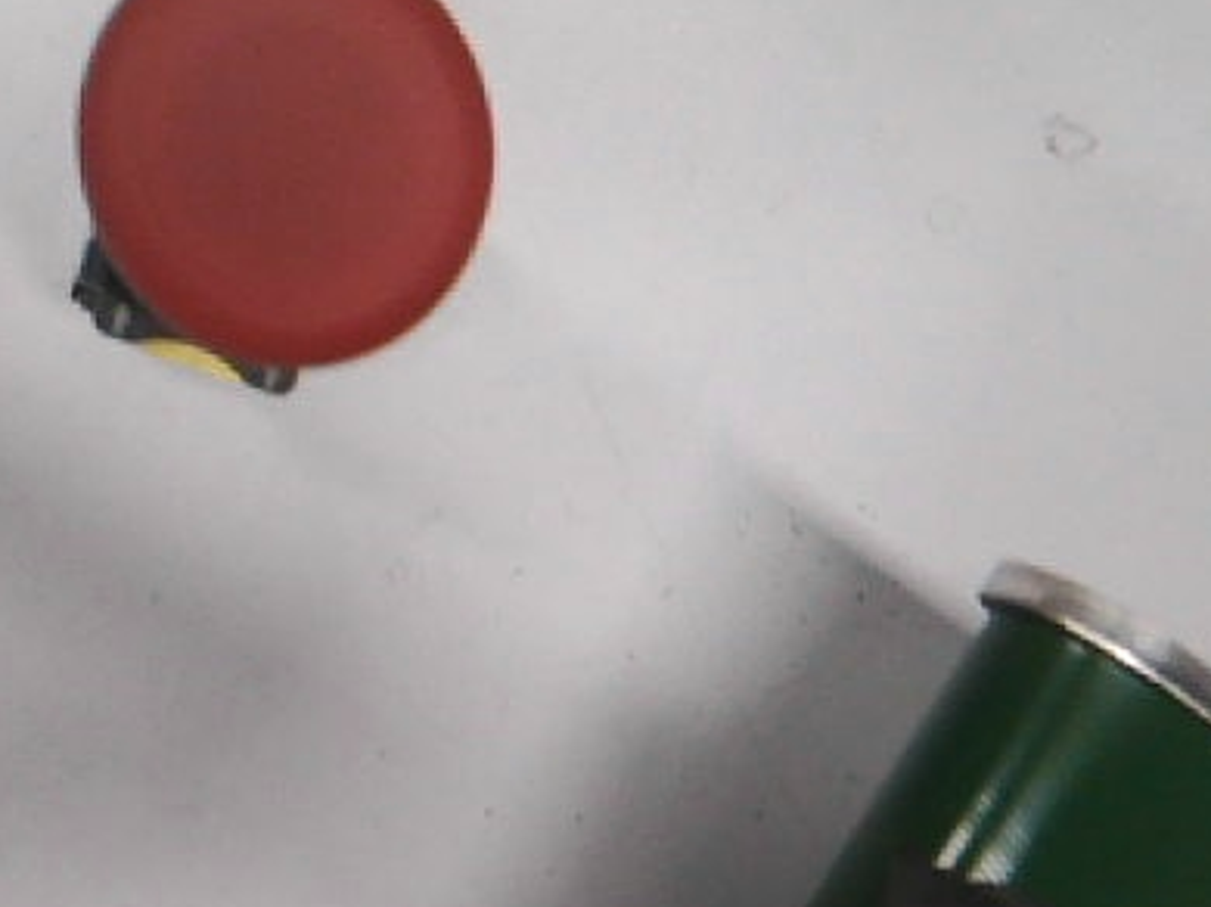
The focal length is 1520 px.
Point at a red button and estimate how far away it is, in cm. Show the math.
Location: (281, 113)
Opposite edges: (82, 163), (492, 163)
Apparent size = 492 - 82 = 410 px
Actual size: about 3.8 cm
Distance = focal length * actual size / apparent size = 1520 * 3.8 / 410 = 14.1 cm
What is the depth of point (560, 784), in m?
0.238
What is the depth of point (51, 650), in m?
0.216
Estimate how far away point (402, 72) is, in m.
0.140
